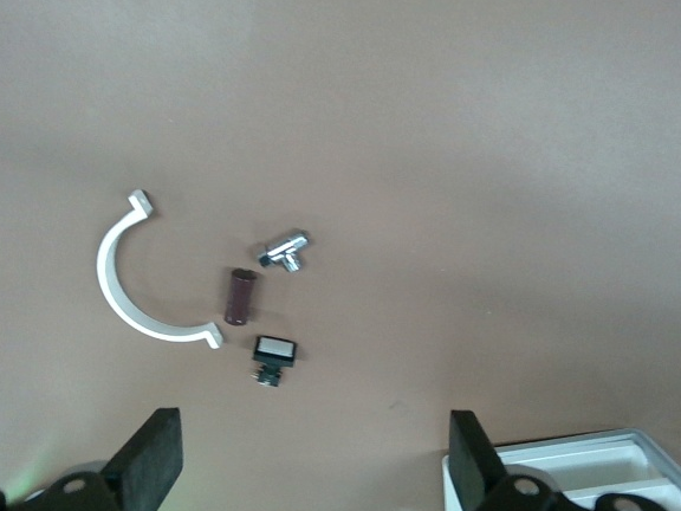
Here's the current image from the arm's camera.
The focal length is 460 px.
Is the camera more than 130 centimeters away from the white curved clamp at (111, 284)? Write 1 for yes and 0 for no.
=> 0
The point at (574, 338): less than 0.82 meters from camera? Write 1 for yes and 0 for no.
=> 1
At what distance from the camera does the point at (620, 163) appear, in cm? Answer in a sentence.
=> Looking through the camera, the point at (620, 163) is about 50.9 centimeters away.
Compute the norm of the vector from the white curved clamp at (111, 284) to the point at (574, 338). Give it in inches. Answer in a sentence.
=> The Euclidean distance from the white curved clamp at (111, 284) to the point at (574, 338) measures 22.5 inches.
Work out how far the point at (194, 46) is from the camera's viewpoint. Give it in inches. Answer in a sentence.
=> The distance between the lens and the point at (194, 46) is 17.9 inches.
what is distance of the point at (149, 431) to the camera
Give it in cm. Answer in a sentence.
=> From the lens, the point at (149, 431) is about 13.2 centimeters away.
